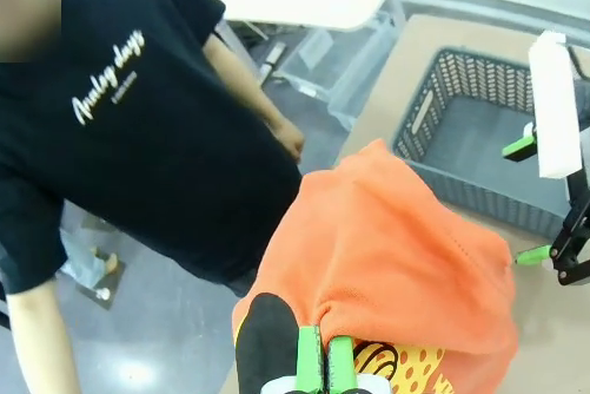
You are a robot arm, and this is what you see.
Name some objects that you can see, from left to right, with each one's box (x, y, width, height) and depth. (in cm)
1. clear plastic bin: [277, 12, 119, 91]; 208.5 cm
2. clear plastic bin: [327, 28, 71, 103]; 177.2 cm
3. gray plastic basket: [392, 48, 178, 191]; 72.1 cm

